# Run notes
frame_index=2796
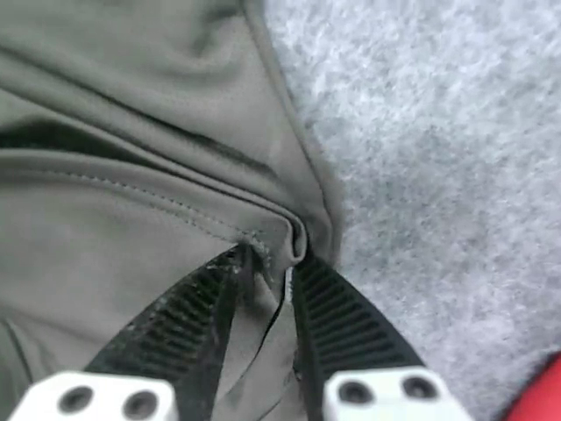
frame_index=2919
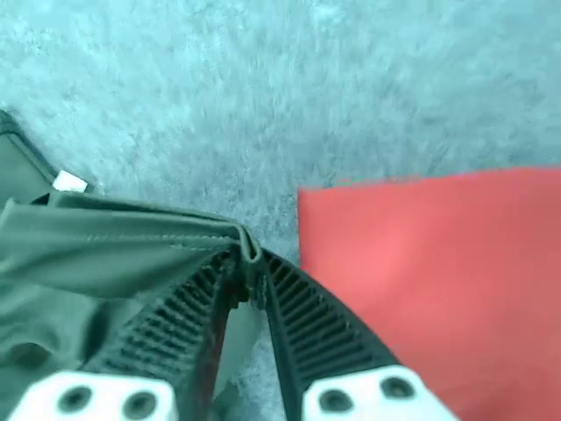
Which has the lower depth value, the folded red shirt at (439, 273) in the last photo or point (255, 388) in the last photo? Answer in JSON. {"result": "folded red shirt at (439, 273) in the last photo"}
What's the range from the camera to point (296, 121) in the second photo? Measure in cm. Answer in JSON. {"result_cm": 23.6}
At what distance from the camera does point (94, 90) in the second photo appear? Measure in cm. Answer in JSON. {"result_cm": 24.1}
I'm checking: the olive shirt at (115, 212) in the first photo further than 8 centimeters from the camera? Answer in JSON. {"result": true}
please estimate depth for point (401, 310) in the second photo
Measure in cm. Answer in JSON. {"result_cm": 21.1}
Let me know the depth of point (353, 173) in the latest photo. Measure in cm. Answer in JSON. {"result_cm": 23.7}
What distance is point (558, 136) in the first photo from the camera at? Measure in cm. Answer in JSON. {"result_cm": 9.9}
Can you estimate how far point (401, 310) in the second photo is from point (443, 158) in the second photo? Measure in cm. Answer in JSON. {"result_cm": 9.3}
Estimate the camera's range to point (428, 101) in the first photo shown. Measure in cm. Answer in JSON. {"result_cm": 9.6}
